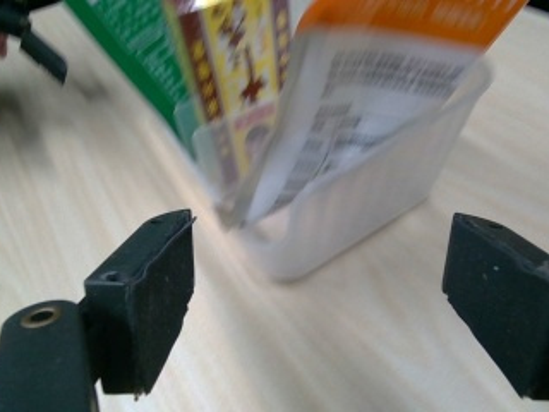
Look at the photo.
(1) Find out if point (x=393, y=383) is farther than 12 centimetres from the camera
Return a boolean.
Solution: true
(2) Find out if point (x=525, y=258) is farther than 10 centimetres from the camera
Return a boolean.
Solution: false
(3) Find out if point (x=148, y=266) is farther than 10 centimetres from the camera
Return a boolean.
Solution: false
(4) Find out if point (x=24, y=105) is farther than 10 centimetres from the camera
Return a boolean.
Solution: true
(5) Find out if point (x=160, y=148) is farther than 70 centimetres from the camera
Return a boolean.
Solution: false
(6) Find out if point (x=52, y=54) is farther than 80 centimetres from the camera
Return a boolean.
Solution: false
